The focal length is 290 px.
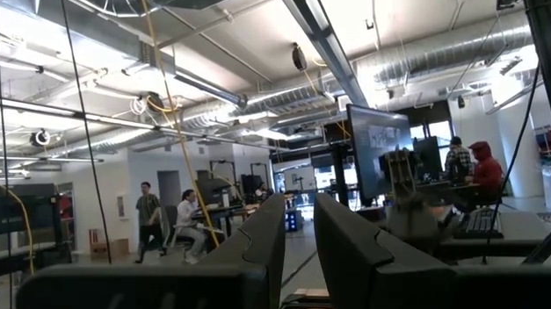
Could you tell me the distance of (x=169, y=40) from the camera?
321.8 cm

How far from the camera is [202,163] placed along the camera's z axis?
225.34 inches

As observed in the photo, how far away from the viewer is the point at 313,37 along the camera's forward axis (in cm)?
258.2

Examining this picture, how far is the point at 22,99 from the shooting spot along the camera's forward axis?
11.297ft

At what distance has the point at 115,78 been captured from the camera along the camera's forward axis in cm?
361.8

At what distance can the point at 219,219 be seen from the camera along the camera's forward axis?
4.751 metres

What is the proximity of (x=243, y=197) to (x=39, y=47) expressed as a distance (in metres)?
3.643

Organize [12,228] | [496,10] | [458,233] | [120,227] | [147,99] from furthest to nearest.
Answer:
[120,227], [147,99], [496,10], [12,228], [458,233]

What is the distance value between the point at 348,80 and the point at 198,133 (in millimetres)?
3277

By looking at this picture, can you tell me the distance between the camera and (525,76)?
4808mm

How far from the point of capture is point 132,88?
3.956 meters

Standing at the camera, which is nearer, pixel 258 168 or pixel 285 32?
pixel 285 32

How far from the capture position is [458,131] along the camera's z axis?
524.1cm

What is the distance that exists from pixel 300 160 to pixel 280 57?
2.179 meters

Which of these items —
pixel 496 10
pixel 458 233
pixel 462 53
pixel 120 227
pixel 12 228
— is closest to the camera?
pixel 458 233

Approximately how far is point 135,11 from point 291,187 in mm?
3914

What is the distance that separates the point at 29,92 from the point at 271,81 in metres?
3.200

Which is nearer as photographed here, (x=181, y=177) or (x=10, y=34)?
(x=10, y=34)

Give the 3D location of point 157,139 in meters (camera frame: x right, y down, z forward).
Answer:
(-2.363, -0.307, 5.725)

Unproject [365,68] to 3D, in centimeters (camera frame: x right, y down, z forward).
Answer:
(123.6, -118.1, 391.9)

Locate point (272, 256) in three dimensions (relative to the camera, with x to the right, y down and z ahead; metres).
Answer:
(-0.001, 0.022, 0.060)

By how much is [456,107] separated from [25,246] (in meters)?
6.428

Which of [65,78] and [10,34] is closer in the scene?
[10,34]
